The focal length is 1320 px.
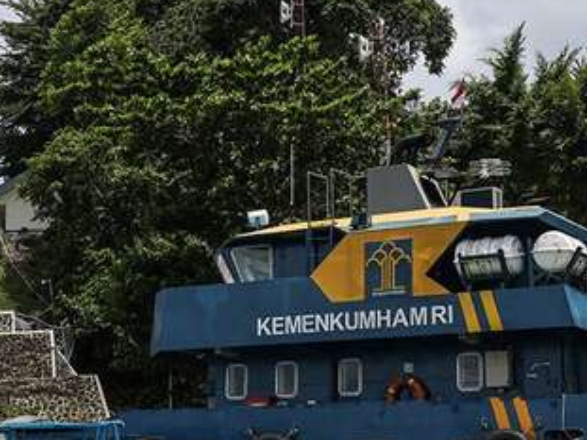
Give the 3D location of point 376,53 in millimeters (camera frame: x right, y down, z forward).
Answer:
(2629, -5314, 43019)

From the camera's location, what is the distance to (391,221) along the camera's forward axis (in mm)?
20573

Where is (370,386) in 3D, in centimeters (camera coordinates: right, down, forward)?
(119, 256, 2045)

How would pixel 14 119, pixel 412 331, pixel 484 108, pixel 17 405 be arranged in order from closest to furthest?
pixel 412 331
pixel 17 405
pixel 484 108
pixel 14 119

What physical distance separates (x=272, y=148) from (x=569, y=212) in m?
9.29

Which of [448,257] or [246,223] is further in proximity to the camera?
[246,223]

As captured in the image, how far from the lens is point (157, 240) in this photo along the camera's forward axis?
3318 centimetres

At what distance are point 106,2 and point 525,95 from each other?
15870mm

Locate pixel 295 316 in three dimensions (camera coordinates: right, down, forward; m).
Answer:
(0.03, 1.48, 20.36)

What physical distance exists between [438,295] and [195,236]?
14760 mm

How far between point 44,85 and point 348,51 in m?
10.4

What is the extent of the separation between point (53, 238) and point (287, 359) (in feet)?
63.7

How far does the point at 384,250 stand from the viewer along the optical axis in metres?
20.2

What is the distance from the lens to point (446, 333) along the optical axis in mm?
19214

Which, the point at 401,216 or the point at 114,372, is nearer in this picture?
the point at 401,216

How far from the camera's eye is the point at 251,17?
43429 millimetres

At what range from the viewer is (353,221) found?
67.6 feet

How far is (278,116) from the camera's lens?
33.4m

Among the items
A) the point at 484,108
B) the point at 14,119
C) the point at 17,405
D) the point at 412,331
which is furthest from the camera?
the point at 14,119

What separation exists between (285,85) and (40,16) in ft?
75.2

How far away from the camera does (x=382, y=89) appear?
139ft

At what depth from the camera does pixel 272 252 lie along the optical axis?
71.3 ft
